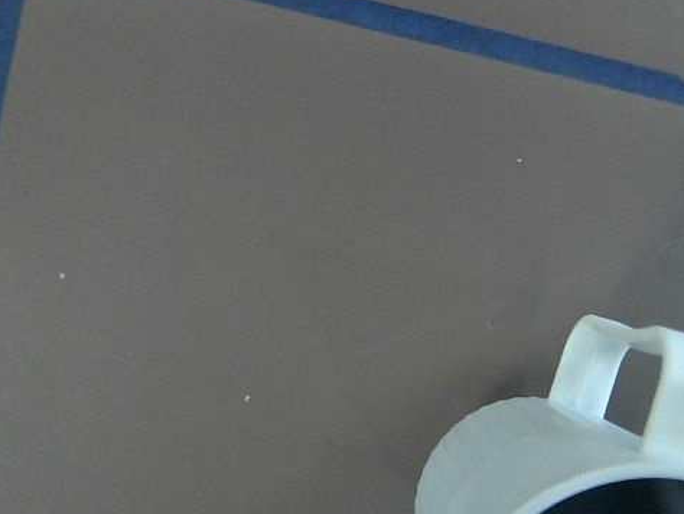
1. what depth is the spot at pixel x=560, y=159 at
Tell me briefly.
Somewhere near 23.2 cm.
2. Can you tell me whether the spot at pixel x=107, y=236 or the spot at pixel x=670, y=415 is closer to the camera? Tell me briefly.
Should be the spot at pixel x=670, y=415.
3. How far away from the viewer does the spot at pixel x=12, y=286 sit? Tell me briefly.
Somewhere near 24.4 cm.
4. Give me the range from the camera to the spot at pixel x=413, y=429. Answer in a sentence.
I'd say 24.1 cm.
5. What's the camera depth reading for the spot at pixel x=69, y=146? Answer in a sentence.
I'd estimate 24.0 cm.
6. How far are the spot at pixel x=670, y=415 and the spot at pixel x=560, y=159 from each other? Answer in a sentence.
They're about 10.6 cm apart.
